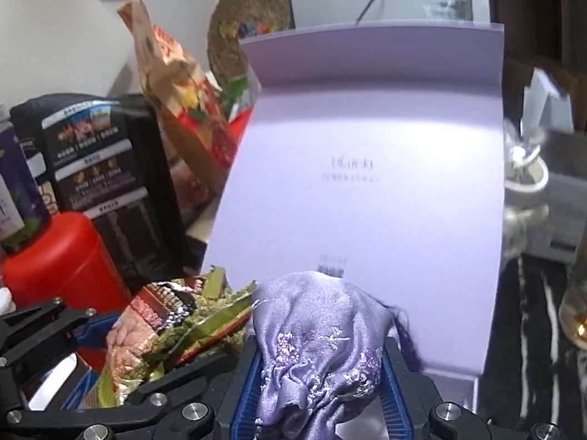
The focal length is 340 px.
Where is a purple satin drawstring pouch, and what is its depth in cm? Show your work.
Pixel: (321, 332)
Edges: (263, 359), (378, 386)
Span in pixels = √((378 - 263)² + (386 - 359)²) = 118 px
Real span ≈ 3.7 cm
Depth = focal length · real span / span in pixels = 340 · 3.7 / 118 = 10.7 cm
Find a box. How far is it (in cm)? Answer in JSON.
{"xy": [568, 154], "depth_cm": 25.9}
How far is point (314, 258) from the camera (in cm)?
23.9
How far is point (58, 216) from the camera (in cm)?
23.6
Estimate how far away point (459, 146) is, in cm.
22.4
